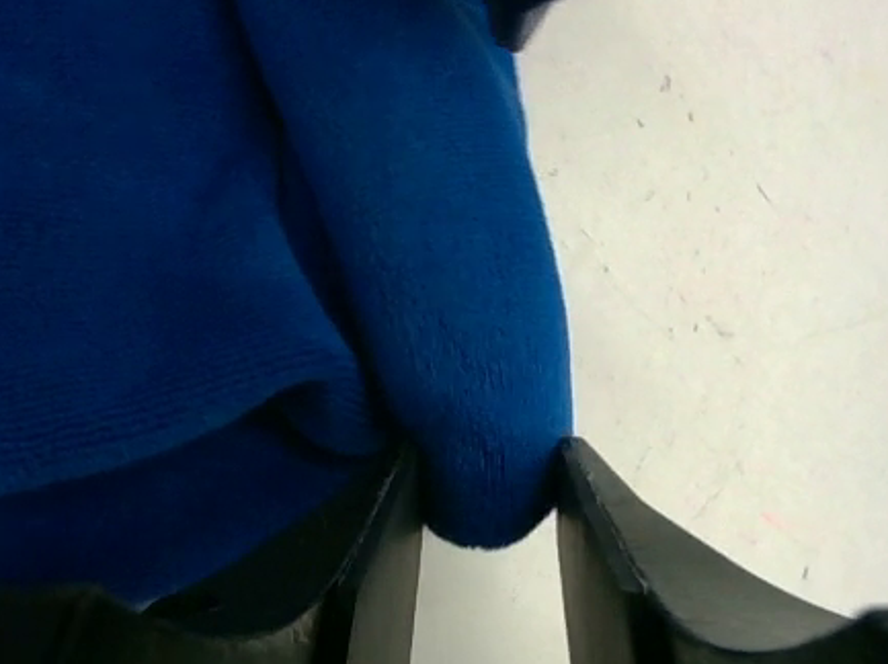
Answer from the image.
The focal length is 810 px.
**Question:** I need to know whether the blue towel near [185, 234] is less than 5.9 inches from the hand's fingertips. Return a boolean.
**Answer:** true

